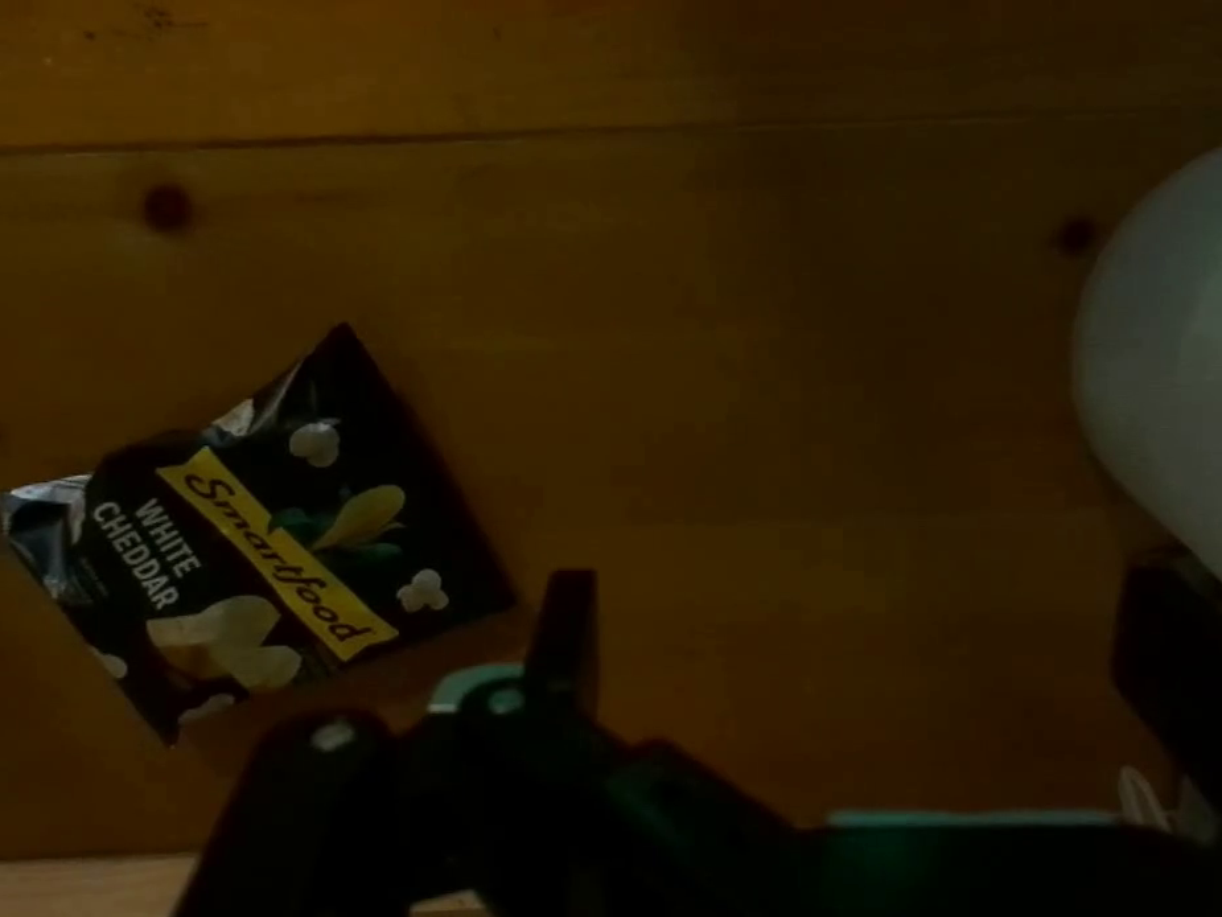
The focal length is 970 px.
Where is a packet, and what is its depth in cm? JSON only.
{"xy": [259, 550], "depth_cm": 36.8}
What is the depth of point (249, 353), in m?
0.378
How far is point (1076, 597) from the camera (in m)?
0.410
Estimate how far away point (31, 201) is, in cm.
35.9
